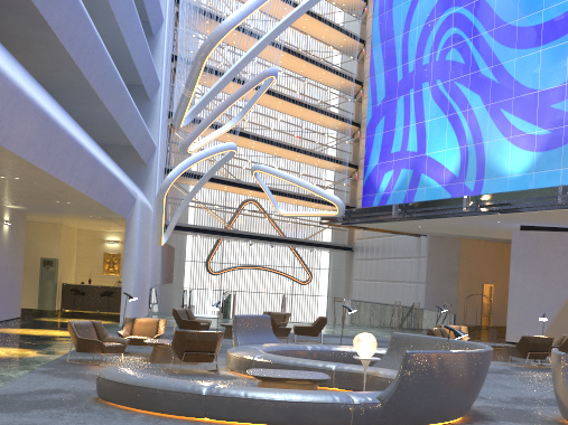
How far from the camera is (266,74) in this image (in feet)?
101

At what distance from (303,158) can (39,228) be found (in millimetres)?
21800

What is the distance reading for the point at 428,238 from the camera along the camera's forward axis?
47.6 metres

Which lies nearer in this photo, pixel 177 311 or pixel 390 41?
pixel 177 311

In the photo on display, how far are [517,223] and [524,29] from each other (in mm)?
6609

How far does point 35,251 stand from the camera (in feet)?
129

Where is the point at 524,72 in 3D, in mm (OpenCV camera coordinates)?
(7684, -4467, 32138)

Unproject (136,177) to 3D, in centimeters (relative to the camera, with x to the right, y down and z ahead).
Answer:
(-593, -140, 3985)

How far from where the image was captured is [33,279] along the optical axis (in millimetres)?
39350

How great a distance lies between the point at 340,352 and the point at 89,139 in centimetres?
788

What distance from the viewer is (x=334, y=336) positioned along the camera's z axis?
3205 centimetres

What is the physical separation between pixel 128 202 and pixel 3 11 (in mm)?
11964

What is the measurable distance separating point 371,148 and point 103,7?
1672cm

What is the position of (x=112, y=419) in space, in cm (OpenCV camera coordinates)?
(-199, 242, 1140)

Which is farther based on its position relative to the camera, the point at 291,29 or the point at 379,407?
the point at 291,29

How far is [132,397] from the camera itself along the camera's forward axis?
39.9 ft

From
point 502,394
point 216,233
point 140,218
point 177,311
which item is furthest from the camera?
point 216,233

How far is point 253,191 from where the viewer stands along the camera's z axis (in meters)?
52.3

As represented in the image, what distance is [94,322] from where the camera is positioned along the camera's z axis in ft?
61.2

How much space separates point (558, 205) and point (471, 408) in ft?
45.6

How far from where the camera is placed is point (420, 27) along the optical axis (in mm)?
39153

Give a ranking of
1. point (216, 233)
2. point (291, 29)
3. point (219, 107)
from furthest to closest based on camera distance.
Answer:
point (291, 29)
point (216, 233)
point (219, 107)
